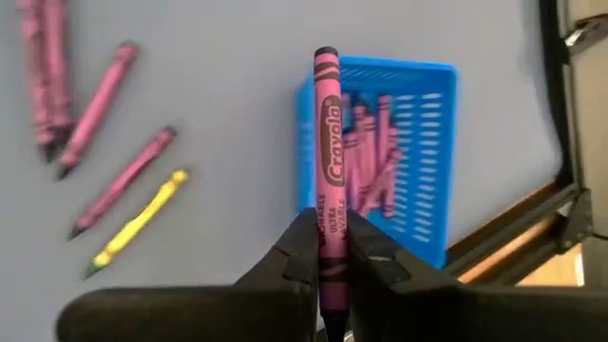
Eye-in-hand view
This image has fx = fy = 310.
Work out how far left or right the blue tray at <408, 142> is from the claw. (in mm) Tell me briefly.
Roughly 76 millimeters right.
Compute the distance along the gripper's forward axis from the finger tips to the blue tray at <408, 142>. (in mm) Tell me briefly.
Around 149 millimeters forward.
